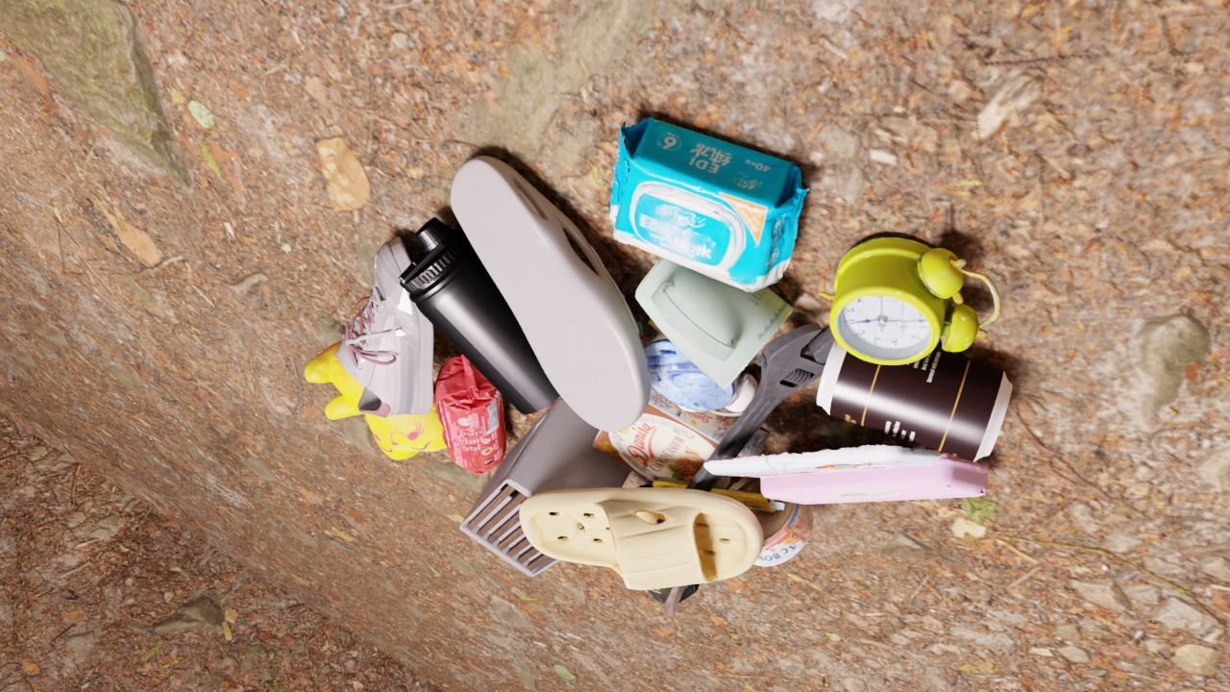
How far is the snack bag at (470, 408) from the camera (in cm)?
104.0
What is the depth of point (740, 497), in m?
0.889
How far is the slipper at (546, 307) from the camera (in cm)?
77.8
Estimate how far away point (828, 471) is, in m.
0.739
